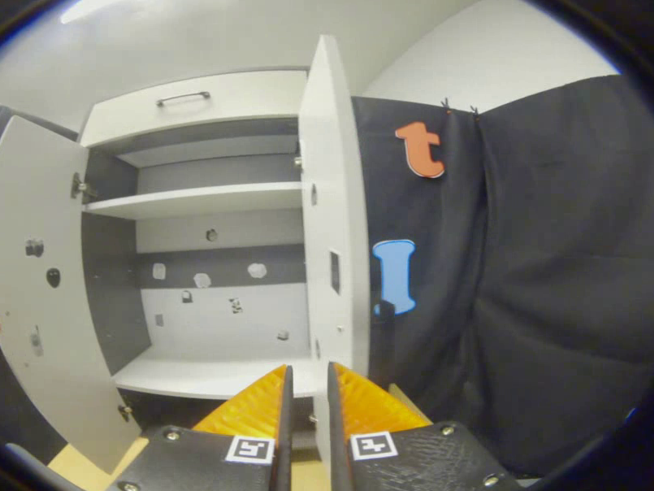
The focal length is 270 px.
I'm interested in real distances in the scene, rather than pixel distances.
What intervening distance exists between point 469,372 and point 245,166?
4.243 feet

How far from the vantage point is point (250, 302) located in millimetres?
637

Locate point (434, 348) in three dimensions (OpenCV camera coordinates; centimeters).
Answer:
(45.1, 46.9, 93.2)

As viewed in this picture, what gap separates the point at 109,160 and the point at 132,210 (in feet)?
0.542

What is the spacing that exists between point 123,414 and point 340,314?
0.564m

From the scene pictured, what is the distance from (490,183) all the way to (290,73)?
87.7cm

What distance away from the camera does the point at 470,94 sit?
100.0 centimetres

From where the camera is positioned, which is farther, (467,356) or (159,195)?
(467,356)

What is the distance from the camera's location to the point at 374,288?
2.883ft

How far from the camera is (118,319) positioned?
16.85 inches

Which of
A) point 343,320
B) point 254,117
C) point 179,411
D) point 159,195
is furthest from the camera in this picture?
point 179,411

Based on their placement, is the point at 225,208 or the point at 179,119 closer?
the point at 179,119

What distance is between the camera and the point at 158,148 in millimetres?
448

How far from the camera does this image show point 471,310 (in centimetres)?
93.5

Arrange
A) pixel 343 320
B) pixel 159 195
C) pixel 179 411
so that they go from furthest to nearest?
pixel 179 411 > pixel 159 195 > pixel 343 320

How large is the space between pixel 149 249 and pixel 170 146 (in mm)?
309

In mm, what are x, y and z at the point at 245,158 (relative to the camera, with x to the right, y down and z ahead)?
(-212, -266, 638)

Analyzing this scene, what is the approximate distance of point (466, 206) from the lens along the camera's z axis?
0.894 metres

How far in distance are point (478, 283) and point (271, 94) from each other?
1005mm

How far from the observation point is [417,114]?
92.6 cm

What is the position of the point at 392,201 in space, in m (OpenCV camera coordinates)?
(0.236, -0.179, 0.896)

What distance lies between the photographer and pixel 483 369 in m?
0.855

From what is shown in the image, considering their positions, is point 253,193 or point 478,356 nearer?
point 253,193
